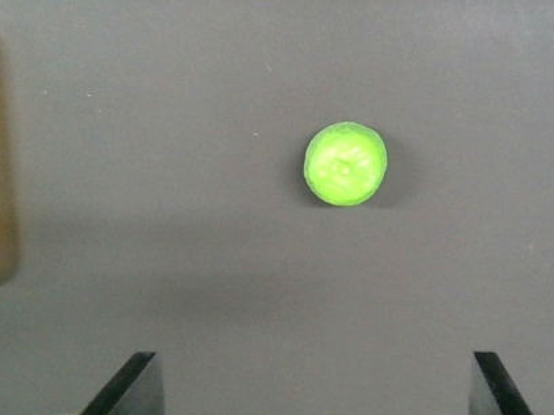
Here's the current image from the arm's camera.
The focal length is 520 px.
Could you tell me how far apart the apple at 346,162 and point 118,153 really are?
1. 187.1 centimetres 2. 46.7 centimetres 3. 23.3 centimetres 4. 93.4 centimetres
3
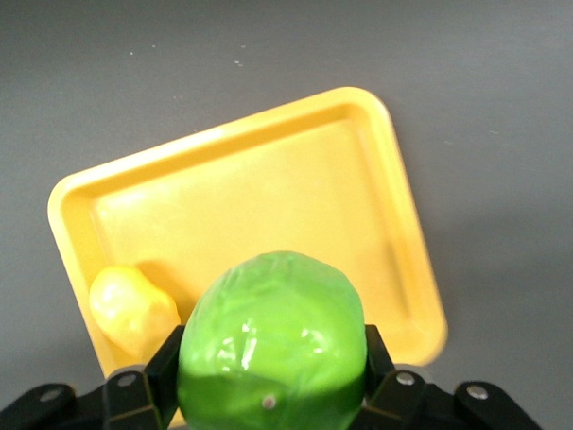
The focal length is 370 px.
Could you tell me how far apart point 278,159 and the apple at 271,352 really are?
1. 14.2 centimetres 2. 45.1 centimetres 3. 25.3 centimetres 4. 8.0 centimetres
3
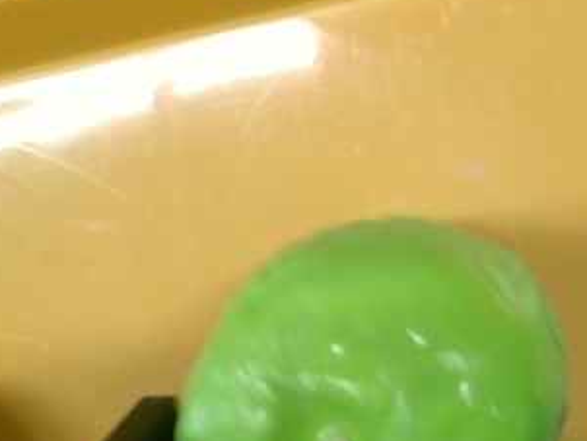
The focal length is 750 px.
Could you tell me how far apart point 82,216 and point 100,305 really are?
2.3 centimetres.
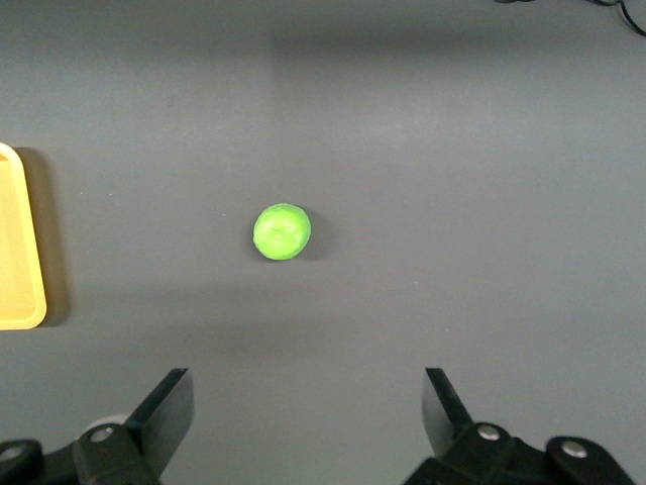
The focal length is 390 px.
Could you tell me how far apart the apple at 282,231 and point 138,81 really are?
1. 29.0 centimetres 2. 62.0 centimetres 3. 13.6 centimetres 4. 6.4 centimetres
1
